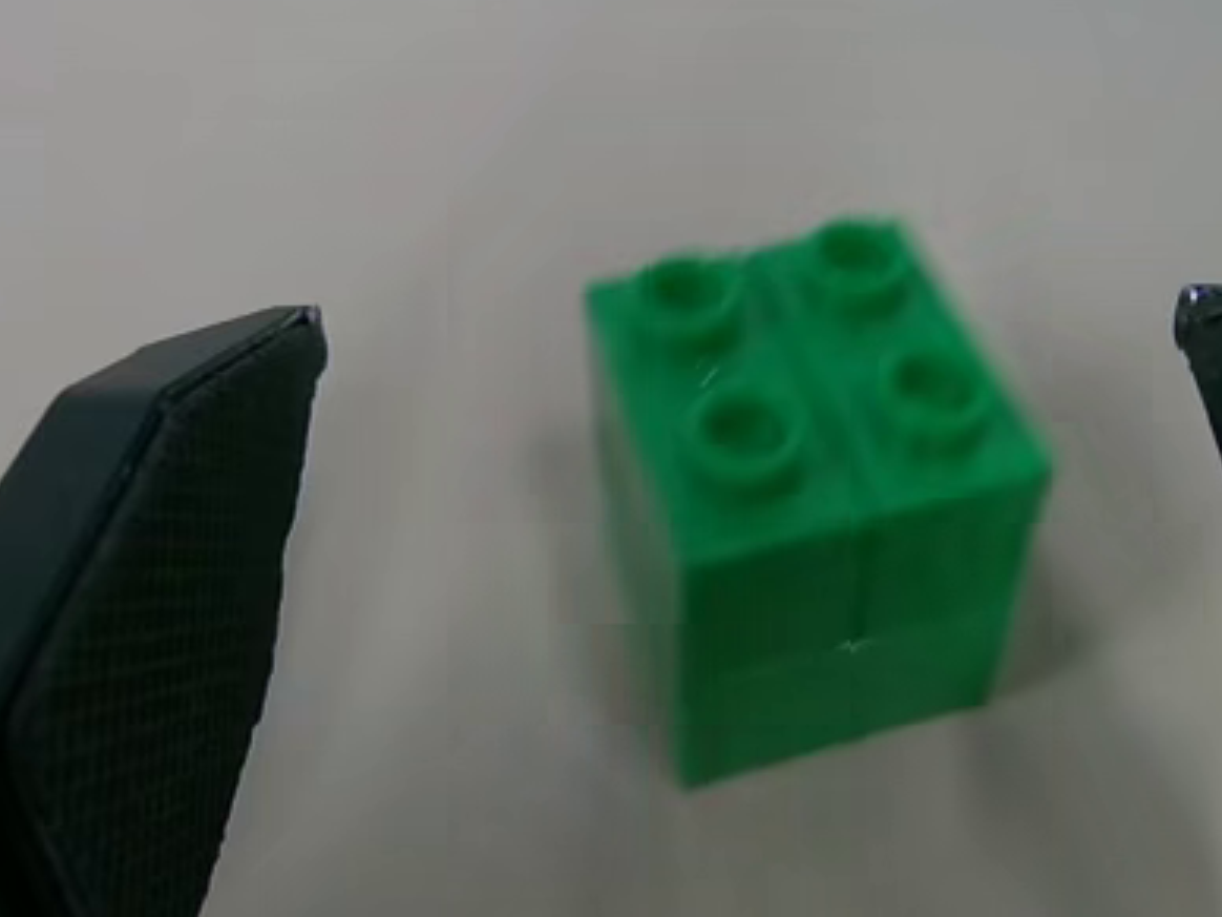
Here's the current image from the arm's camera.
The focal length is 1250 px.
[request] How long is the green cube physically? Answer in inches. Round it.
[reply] 2
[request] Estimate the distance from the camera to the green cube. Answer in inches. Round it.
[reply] 4
